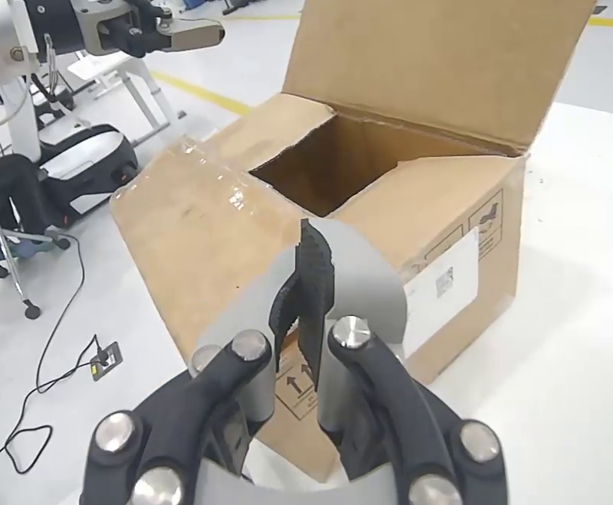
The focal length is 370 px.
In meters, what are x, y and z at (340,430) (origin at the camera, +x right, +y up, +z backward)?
(0.008, -0.045, -0.092)

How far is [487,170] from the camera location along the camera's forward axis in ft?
0.739

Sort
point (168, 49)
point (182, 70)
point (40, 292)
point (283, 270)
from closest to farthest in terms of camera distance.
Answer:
point (283, 270), point (168, 49), point (40, 292), point (182, 70)

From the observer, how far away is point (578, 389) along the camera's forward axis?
27.1 centimetres

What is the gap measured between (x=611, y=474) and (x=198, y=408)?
29.9 centimetres

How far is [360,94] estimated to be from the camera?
0.334 meters

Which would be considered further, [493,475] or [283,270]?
[283,270]

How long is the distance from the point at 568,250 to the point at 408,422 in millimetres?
365

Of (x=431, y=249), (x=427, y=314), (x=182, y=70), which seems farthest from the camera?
(x=182, y=70)

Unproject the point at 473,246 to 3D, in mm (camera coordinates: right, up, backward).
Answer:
(108, 3, -240)

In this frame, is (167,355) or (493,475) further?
(167,355)

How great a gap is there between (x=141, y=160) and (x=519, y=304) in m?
2.537

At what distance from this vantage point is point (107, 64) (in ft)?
5.961

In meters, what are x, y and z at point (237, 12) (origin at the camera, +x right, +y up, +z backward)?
(-0.932, 3.136, -4.698)

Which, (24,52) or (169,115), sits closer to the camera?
(24,52)

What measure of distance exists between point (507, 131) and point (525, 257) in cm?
17.3

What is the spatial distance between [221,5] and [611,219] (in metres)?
6.308

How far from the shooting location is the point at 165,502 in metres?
0.055

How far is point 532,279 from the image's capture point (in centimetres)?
34.1

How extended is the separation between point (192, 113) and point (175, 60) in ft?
6.110

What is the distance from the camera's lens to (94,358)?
4.423 ft

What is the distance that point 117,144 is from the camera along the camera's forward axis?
207.2 centimetres

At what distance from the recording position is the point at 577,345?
0.291 metres
